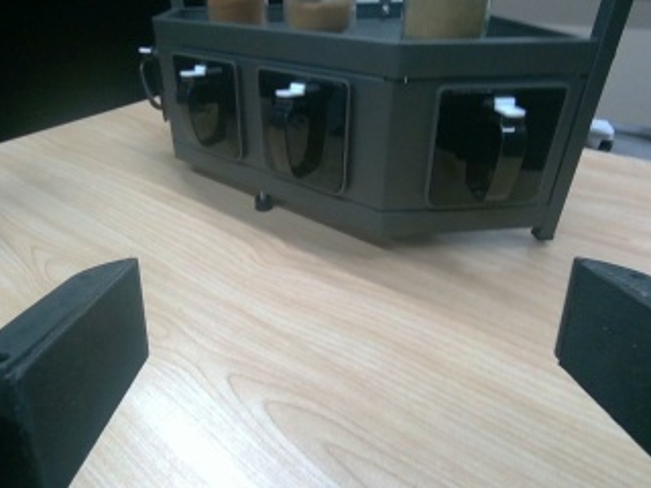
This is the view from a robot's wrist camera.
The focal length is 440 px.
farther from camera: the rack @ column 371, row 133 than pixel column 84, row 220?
No
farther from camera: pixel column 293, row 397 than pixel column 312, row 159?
No
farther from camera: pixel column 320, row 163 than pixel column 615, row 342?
Yes
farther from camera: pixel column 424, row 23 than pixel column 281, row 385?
Yes
